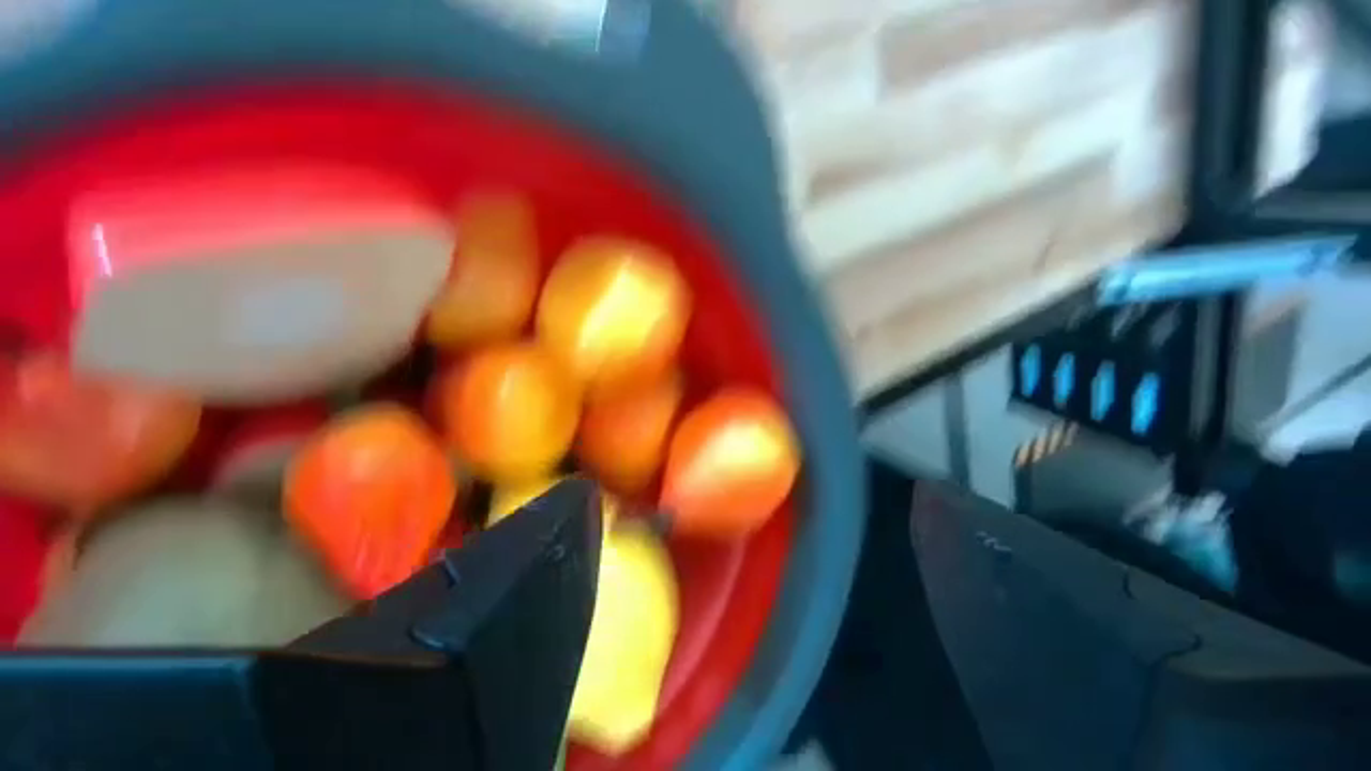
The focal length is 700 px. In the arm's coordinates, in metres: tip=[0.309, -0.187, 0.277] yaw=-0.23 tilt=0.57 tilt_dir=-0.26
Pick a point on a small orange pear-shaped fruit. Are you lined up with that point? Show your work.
Small orange pear-shaped fruit: at (615, 292)
Going straight down, the gripper lands at: (597, 400)
Error right in the picture ≈ 0.002 m
Error up in the picture ≈ 0.025 m
Picture right, in the arm's axes = (cos(yaw), sin(yaw)) = (cos(-0.23), sin(-0.23)) = (0.974, -0.228)
Picture up, in the arm's axes = (-sin(yaw), cos(yaw)) = (0.228, 0.974)
Move = error right × picture right + error up × picture up = 0.002 × (0.974, -0.228) + 0.025 × (0.228, 0.974) = (0.008, 0.024) m
Target = tip + move = (0.309, -0.187) + (0.008, 0.024) = (0.317, -0.163) m
Length of the move = √(0.008² + 0.024²) = 0.025 m
Lined up (within 0.02 m)? 0.025 ≥ 0.02, so no
